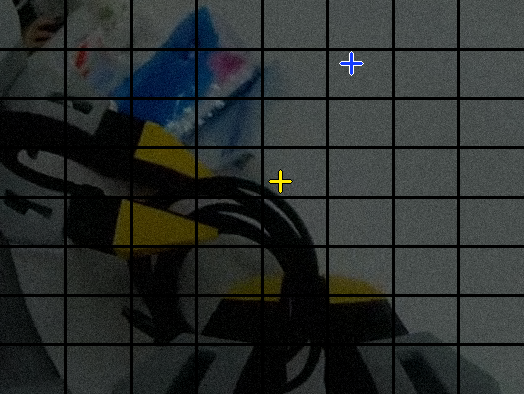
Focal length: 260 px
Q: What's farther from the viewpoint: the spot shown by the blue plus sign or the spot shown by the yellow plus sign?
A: spot shown by the blue plus sign
